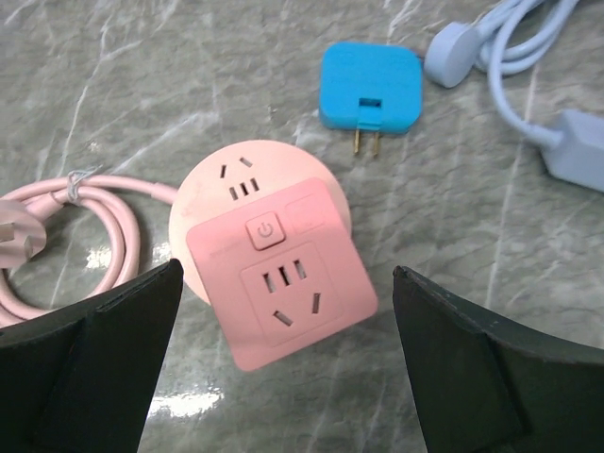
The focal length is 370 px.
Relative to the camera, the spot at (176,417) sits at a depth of 21.1 cm.
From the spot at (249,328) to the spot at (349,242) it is 5.0 cm.
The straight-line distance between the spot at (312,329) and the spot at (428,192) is 14.2 cm.
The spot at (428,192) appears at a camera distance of 24.0 cm.
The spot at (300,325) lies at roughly 14.0 cm from the camera.
